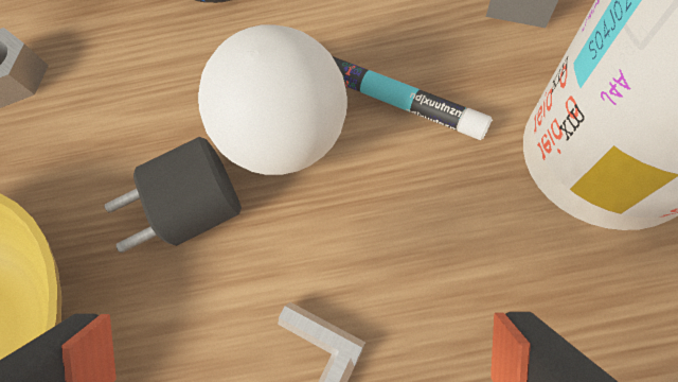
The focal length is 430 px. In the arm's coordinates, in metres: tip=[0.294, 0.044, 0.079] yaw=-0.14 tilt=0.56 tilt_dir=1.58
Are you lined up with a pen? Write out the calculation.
Pen: pixel (414, 100)
Where the gripper would land: (330, 353)
Gap right in the image ≈ 0.037 m
Gap up in the image ≈ 0.101 m
Image right, in the arm's axes = (cos(yaw), sin(yaw)) = (cos(-0.14), sin(-0.14)) = (0.990, -0.140)
Image up, in the arm's axes = (-sin(yaw), cos(yaw)) = (0.140, 0.990)
Move = gap right × image right + gap up × image up = 0.037 × (0.990, -0.140) + 0.101 × (0.140, 0.990) = (0.051, 0.095) m
Goal = tip + move = (0.294, 0.044) + (0.051, 0.095) = (0.345, 0.139) m
Distance to move = √(0.051² + 0.095²) = 0.108 m
Lined up (within 0.02 m)? 0.108 ≥ 0.02, so no
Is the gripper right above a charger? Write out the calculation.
Charger: pixel (180, 194)
Where the gripper would land: (330, 353)
Gap right in the image ≈ -0.053 m
Gap up in the image ≈ 0.056 m
Image right, in the arm's axes = (cos(yaw), sin(yaw)) = (cos(-0.14), sin(-0.14)) = (0.990, -0.140)
Image up, in the arm's axes = (-sin(yaw), cos(yaw)) = (0.140, 0.990)
Move = gap right × image right + gap up × image up = -0.053 × (0.990, -0.140) + 0.056 × (0.140, 0.990) = (-0.045, 0.063) m
Goal = tip + move = (0.294, 0.044) + (-0.045, 0.063) = (0.249, 0.107) m
Distance to move = √((-0.045)² + 0.063²) = 0.077 m
Lined up (within 0.02 m)? 0.077 ≥ 0.02, so no
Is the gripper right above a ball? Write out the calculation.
Ball: pixel (272, 100)
Where the gripper would land: (330, 353)
Gap right in the image ≈ -0.013 m
Gap up in the image ≈ 0.077 m
Image right, in the arm's axes = (cos(yaw), sin(yaw)) = (cos(-0.14), sin(-0.14)) = (0.990, -0.140)
Image up, in the arm's axes = (-sin(yaw), cos(yaw)) = (0.140, 0.990)
Move = gap right × image right + gap up × image up = -0.013 × (0.990, -0.140) + 0.077 × (0.140, 0.990) = (-0.002, 0.078) m
Goal = tip + move = (0.294, 0.044) + (-0.002, 0.078) = (0.292, 0.122) m
Distance to move = √((-0.002)² + 0.078²) = 0.078 m
Lined up (within 0.02 m)? 0.078 ≥ 0.02, so no
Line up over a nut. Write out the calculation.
Nut: pixel (18, 69)
Where the gripper would land: (330, 353)
Gap right in the image ≈ -0.152 m
Gap up in the image ≈ 0.130 m
Image right, in the arm's axes = (cos(yaw), sin(yaw)) = (cos(-0.14), sin(-0.14)) = (0.990, -0.140)
Image up, in the arm's axes = (-sin(yaw), cos(yaw)) = (0.140, 0.990)
Move = gap right × image right + gap up × image up = -0.152 × (0.990, -0.140) + 0.130 × (0.140, 0.990) = (-0.132, 0.150) m
Goal = tip + move = (0.294, 0.044) + (-0.132, 0.150) = (0.162, 0.194) m
Distance to move = √((-0.132)² + 0.150²) = 0.200 m
Lined up to begin with (within 0.02 m)? 0.200 ≥ 0.02, so no
